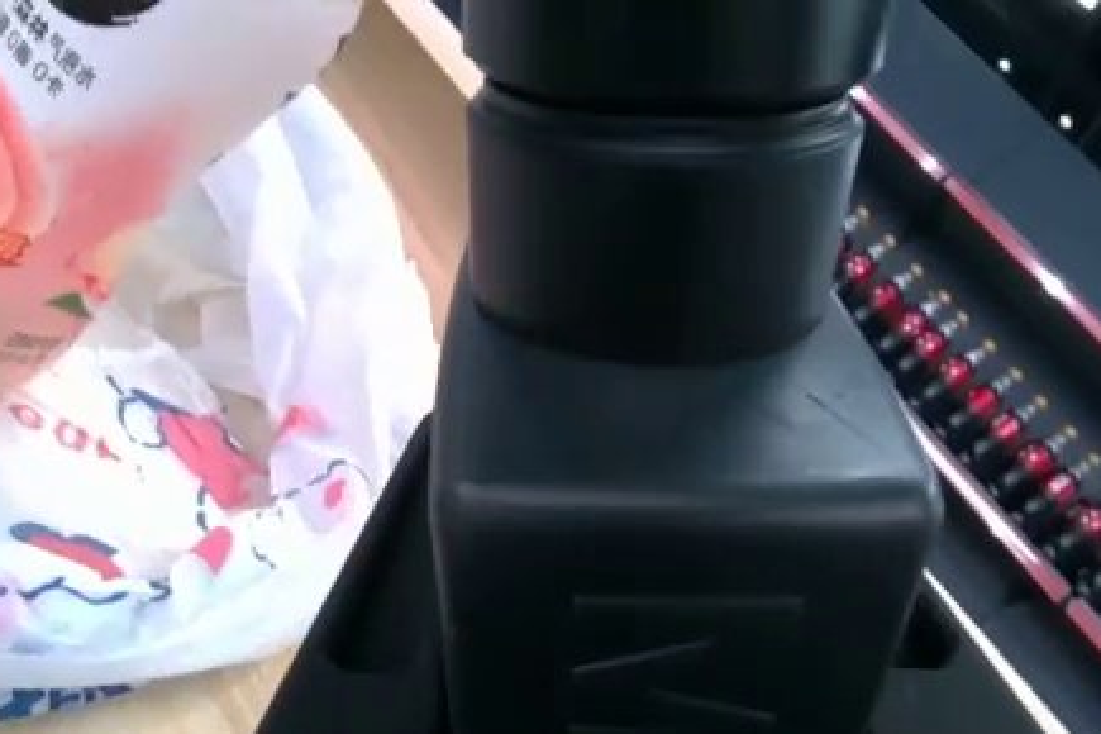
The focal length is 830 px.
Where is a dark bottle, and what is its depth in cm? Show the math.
Pixel: (963, 429)
Edge pixels: (948, 439), (1018, 370)
Size in the image = sqrt((1018 - 948)^2 + (439 - 370)^2) = 98 px
Actual size ≈ 19.7 cm
Depth = focal length * actual size / size in the image = 830 * 19.7 / 98 = 166.8 cm
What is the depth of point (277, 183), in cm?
32.8
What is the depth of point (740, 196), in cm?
5.6
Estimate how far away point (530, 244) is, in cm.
6.1
